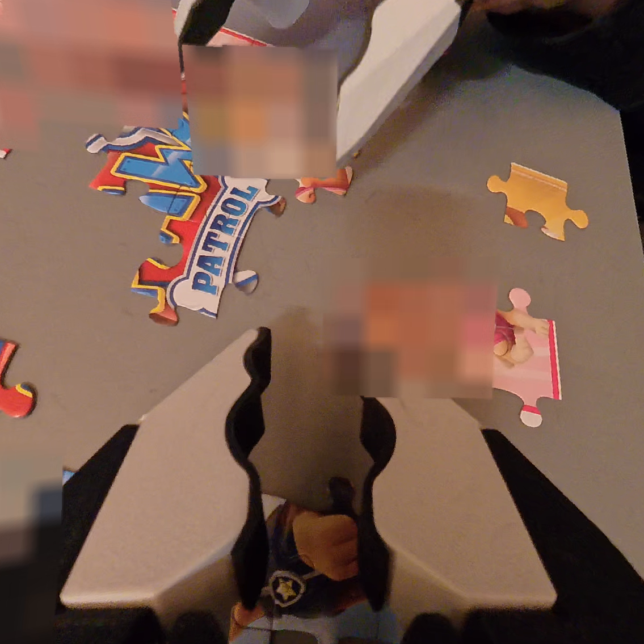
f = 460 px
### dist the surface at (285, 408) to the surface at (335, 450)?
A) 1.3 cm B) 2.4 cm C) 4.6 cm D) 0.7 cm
B

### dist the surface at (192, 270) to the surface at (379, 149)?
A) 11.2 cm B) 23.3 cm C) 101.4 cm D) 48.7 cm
A

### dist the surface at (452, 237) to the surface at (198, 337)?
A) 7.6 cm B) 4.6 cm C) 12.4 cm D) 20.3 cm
C

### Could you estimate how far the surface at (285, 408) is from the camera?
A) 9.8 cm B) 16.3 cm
B

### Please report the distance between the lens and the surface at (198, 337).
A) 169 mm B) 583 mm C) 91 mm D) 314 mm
A

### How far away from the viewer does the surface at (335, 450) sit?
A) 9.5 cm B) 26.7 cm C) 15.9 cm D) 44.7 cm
C

